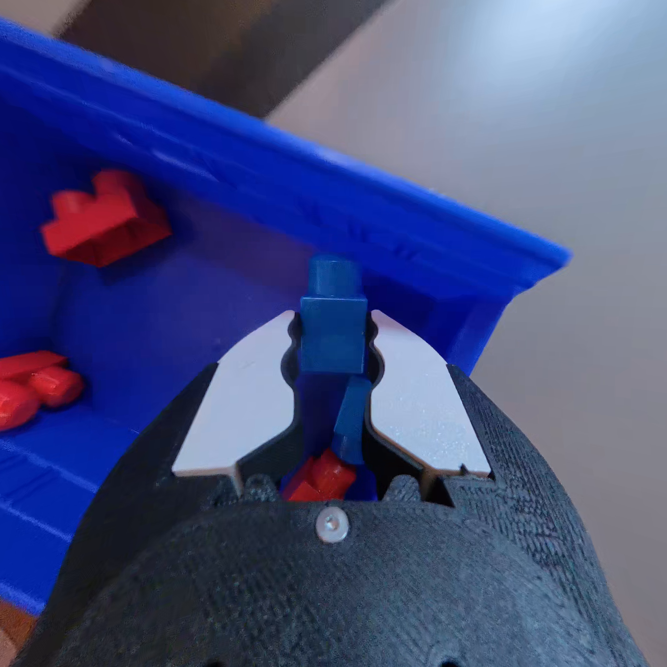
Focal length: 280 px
Prompt: the depth at the point at (389, 262)? (Unit: centimetres) Roughly is fine. Digits only.
Response: 15

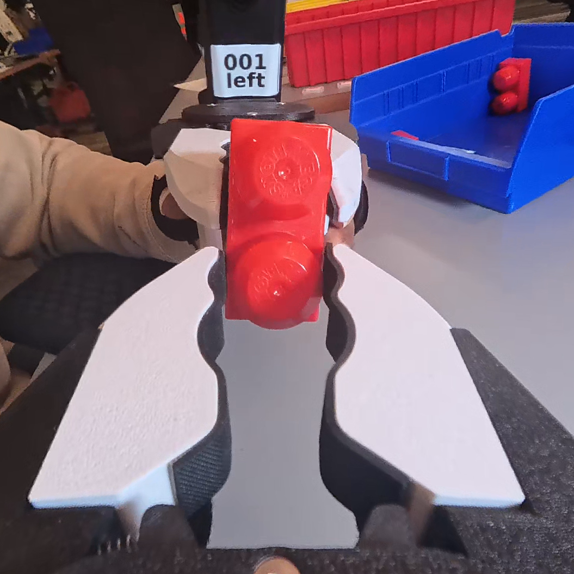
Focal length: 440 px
Prompt: the depth at the point at (92, 343)? (Unit: centimetres) Roughly is fine. Digits only.
Response: 9

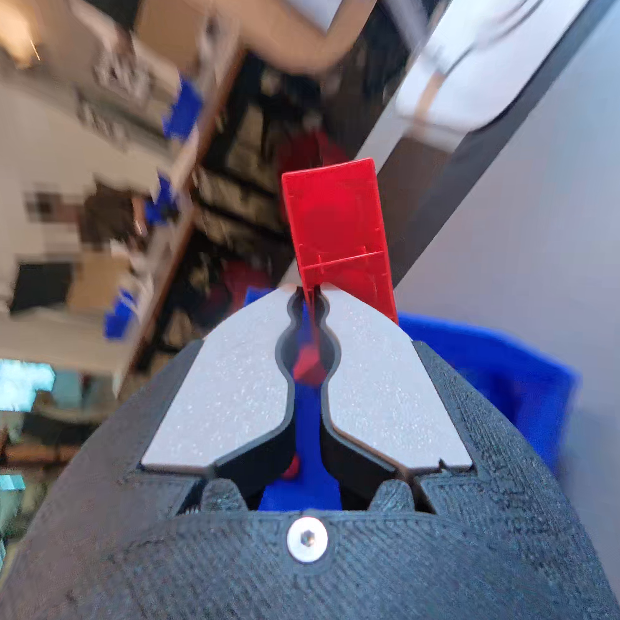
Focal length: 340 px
Prompt: the depth at the point at (30, 396)? (Unit: centimetres) Roughly is fine. Digits only.
Response: 457

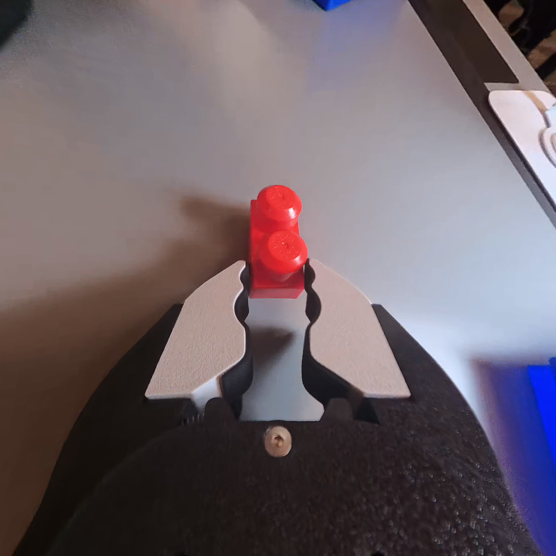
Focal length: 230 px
Prompt: the depth at the point at (370, 205)? (Unit: centimetres) Roughly is fine. Digits only.
Response: 20

